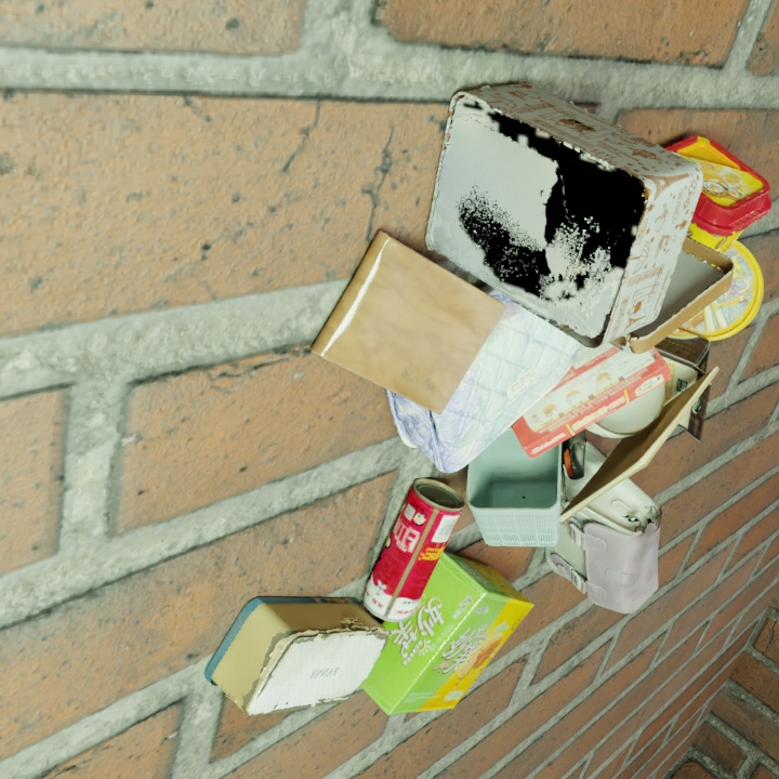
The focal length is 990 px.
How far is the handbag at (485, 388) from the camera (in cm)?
85.2
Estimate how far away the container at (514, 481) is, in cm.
99.9
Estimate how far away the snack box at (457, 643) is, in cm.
107.4
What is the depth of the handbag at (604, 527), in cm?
122.9
